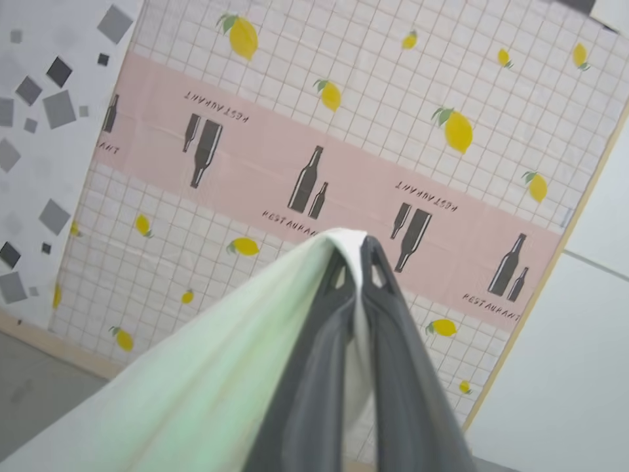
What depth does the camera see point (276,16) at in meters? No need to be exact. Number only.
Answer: 0.73
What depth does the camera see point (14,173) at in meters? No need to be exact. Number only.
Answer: 0.87
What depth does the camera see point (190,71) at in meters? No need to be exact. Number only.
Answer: 0.78
